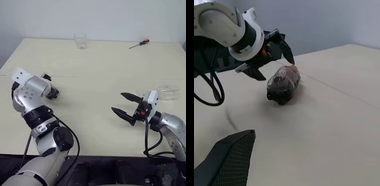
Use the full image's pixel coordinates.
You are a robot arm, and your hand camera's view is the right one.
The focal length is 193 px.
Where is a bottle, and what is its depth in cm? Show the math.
Pixel: (284, 83)
Opposite edges: (271, 77), (295, 89)
Span in pixels = √((295 − 271)² + (89 − 77)²) = 27 px
Physical span ≈ 6.1 cm
Distance = focal length × physical span ÷ span in pixels = 193 × 6.1 ÷ 27 = 43.6 cm
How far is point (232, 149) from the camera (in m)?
0.07
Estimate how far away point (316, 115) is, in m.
0.38
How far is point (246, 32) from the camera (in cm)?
31.0
